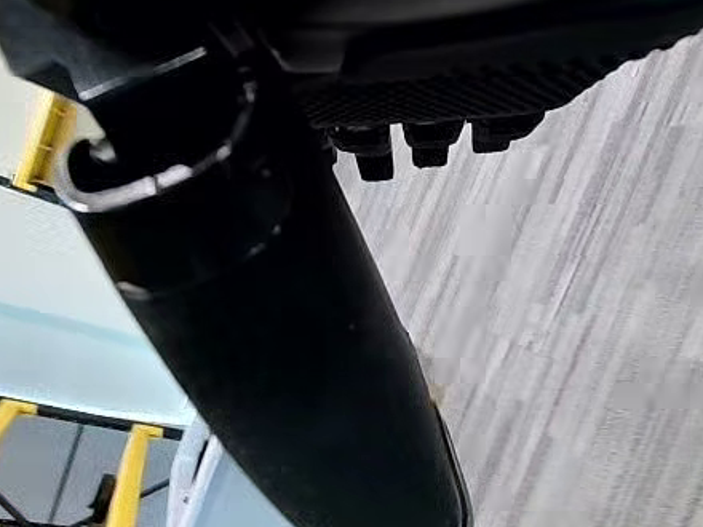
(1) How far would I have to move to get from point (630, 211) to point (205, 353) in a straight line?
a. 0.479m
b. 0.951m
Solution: b
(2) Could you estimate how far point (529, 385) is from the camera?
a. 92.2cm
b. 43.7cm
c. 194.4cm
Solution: a
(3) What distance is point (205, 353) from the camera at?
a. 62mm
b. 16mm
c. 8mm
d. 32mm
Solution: a
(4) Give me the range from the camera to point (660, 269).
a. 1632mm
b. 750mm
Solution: b
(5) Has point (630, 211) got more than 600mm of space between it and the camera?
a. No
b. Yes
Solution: b
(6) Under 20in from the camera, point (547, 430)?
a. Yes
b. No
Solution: b
